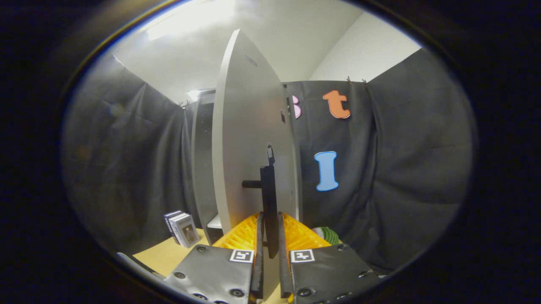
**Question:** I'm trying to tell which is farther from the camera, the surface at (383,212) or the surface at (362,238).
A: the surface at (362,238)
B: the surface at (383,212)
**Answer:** A

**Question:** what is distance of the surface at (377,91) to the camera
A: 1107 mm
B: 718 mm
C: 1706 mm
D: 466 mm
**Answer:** B

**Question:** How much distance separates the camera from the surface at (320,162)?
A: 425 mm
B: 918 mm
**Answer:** B

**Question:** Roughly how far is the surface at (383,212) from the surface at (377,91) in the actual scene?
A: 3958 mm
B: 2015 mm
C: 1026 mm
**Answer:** C

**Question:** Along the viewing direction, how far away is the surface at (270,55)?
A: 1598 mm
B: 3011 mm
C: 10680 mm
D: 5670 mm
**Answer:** A

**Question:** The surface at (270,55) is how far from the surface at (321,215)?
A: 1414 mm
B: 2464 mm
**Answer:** B

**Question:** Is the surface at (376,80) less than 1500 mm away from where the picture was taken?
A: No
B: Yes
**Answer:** B

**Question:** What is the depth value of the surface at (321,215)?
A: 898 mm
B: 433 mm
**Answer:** A

